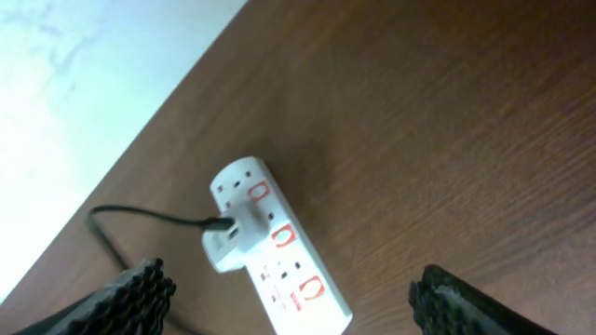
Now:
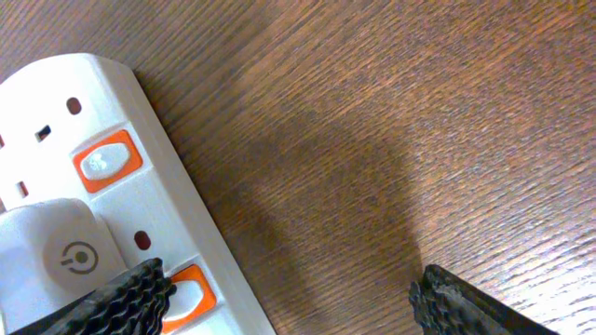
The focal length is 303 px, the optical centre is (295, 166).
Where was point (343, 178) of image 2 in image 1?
[340, 193]
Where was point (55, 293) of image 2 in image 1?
[253, 221]
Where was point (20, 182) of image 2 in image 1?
[227, 201]
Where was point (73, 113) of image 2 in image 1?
[247, 176]
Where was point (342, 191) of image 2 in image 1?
[340, 198]
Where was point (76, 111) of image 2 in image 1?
[248, 175]
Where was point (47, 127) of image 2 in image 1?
[238, 182]
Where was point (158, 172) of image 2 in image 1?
[275, 194]
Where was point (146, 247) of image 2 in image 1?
[272, 219]
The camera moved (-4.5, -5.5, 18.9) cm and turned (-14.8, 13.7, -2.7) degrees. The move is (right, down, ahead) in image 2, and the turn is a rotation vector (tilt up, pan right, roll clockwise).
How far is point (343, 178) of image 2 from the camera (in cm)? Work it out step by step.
Same point in image 1: (340, 193)
Lens distortion: small
Corrected for the turn = (340, 193) rotated by (14.8, -13.7, 2.7) degrees = (267, 114)
Parallax in x = 267 - 343 = -76 px
Pixels from centre = 267 - 295 = -28 px
Depth = (focal length × move right - pixels from centre × move ahead) / parallax = (303 × (-4.5) - (-28) × 18.9) / (-76) = (-1363.5 - (-529.2)) / (-76) = -834.3 / (-76) = 11.0 cm
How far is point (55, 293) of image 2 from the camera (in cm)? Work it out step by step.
Same point in image 1: (253, 221)
Lens distortion: small
Corrected for the turn = (253, 221) rotated by (14.8, -13.7, 2.7) degrees = (175, 139)
Parallax in y = 139 - 293 = -154 px
Pixels from centre = 139 - 166 = -27 px
Depth = (focal length × move down - pixels from centre × move ahead) / parallax = (303 × (-5.5) - (-27) × 18.9) / (-154) = (-1666.5 - (-510.3)) / (-154) = -1156.2 / (-154) = 7.5 cm
